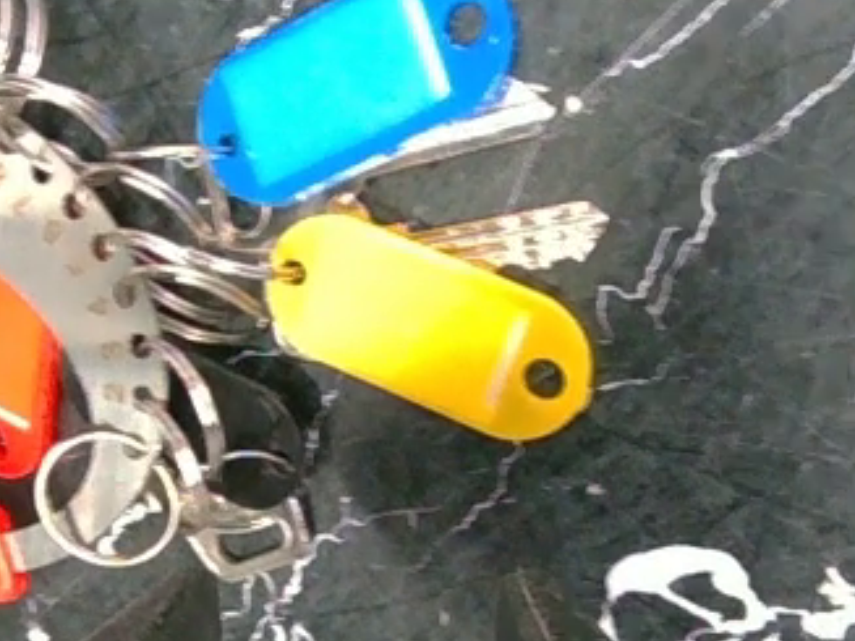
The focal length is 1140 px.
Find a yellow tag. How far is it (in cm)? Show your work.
Position in the image: (388, 310)
Edge pixels: (272, 261), (590, 395)
Span in pixels = sqrt((590 - 272)^2 + (395 - 261)^2) = 345 px
True span ≈ 5.0 cm
Depth = focal length * true span / span in pixels = 1140 * 5.0 / 345 = 16.5 cm
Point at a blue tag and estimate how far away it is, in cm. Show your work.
Position in the image: (388, 66)
Edge pixels: (213, 154), (507, 0)
Span in pixels = sqrt((507 - 213)^2 + (154 - 0)^2) = 332 px
True span ≈ 4.7 cm
Depth = focal length * true span / span in pixels = 1140 * 4.7 / 332 = 16.1 cm
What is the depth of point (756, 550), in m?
0.15
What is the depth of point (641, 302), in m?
0.15
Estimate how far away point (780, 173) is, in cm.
14.1
